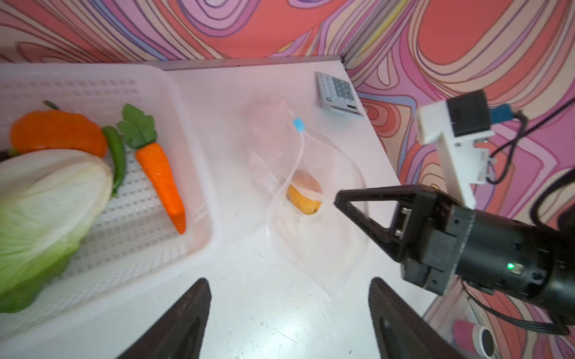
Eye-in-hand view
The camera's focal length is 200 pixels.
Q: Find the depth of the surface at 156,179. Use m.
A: Looks like 0.307 meters.
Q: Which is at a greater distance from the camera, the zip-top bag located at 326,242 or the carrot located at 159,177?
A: That's the zip-top bag.
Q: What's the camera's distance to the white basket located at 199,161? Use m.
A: That's 0.277 meters.
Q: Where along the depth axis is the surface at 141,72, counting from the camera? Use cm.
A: It's about 28.1 centimeters away.
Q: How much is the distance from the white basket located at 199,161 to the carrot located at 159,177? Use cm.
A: Just about 8.5 centimeters.
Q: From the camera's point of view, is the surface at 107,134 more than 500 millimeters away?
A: no
